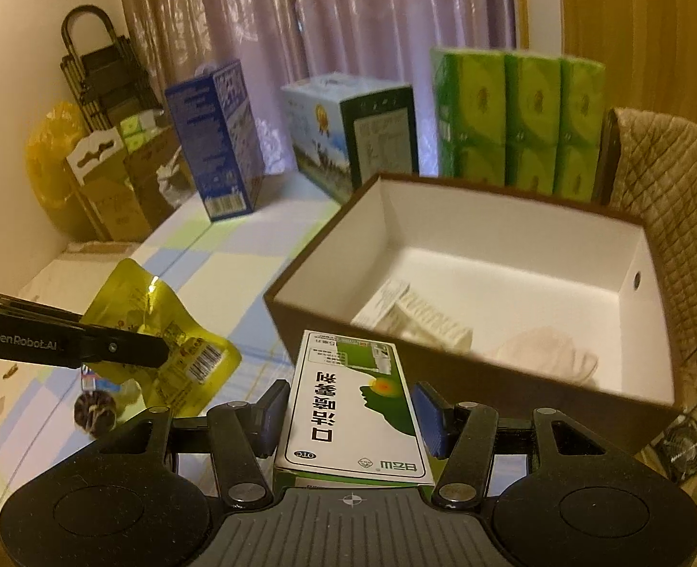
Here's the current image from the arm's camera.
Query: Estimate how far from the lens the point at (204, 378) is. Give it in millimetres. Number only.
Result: 228
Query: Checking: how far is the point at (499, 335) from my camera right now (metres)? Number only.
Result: 0.373
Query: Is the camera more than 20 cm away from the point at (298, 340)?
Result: yep
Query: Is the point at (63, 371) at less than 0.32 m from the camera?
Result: nope
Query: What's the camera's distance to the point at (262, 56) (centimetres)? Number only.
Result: 136.0
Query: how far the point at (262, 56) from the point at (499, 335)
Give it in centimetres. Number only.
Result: 156.7
